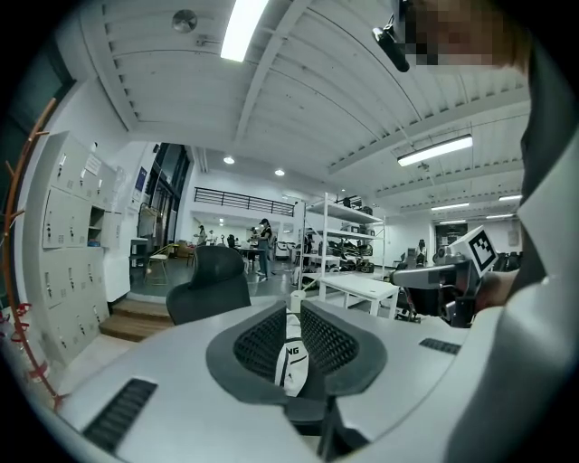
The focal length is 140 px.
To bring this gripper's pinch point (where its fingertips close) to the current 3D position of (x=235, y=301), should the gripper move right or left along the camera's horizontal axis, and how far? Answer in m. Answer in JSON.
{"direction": "left", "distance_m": 0.323}

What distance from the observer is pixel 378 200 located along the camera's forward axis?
3.810 metres

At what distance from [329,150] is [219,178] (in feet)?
19.809

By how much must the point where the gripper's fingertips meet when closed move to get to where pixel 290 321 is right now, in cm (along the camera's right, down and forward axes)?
(-1.3, 37.0, 47.1)

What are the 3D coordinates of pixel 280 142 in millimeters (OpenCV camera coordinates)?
(-215, -1626, 2200)

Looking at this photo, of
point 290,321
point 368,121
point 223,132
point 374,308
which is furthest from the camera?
point 223,132

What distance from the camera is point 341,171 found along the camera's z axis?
2.637 metres

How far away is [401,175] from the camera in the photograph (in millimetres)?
2637

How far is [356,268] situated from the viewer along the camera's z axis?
3.165 m

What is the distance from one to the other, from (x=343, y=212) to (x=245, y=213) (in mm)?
5330

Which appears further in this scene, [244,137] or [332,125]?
[244,137]

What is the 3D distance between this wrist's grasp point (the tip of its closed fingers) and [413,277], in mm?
176

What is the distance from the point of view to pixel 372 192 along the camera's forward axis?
3635 millimetres

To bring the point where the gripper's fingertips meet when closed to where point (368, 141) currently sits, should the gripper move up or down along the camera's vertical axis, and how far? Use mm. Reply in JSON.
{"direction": "up", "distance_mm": 1589}

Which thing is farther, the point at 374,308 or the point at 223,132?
the point at 223,132

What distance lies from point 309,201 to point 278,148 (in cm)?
544.2

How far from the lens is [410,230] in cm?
469.8

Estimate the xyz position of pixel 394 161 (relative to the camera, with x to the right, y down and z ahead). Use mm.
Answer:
(2087, -1444, 2204)

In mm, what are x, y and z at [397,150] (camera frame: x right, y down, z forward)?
(1900, -1476, 1877)

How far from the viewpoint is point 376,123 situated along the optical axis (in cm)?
146.6

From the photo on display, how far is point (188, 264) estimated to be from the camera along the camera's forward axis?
153.92 inches

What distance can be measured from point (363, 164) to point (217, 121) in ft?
9.266

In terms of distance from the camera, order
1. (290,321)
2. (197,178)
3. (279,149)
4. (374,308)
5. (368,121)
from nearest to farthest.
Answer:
(290,321) < (374,308) < (368,121) < (279,149) < (197,178)

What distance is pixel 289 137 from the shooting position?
2.046m

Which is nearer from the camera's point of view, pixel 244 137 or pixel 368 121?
pixel 368 121

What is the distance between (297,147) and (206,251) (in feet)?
8.179

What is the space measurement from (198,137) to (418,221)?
23.931ft
